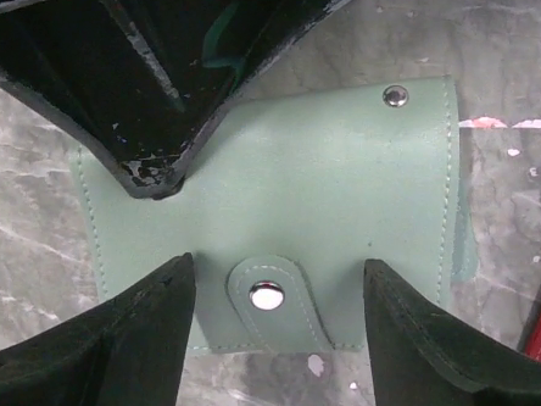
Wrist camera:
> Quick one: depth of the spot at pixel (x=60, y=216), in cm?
18.2 cm.
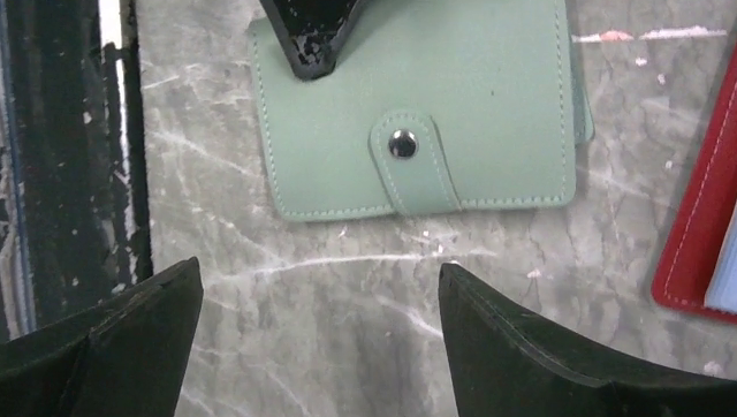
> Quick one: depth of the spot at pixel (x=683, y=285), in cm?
17.6 cm.
